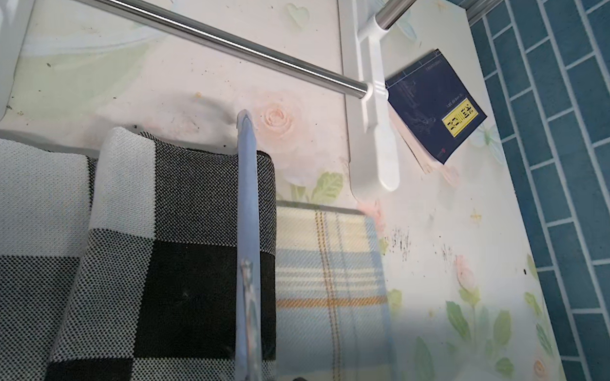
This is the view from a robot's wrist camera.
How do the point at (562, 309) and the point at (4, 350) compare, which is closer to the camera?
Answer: the point at (4, 350)
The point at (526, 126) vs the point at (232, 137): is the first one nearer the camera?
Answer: no
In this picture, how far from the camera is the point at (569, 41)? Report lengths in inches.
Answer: 23.3 in
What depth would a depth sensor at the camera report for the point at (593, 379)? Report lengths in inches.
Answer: 20.9 in
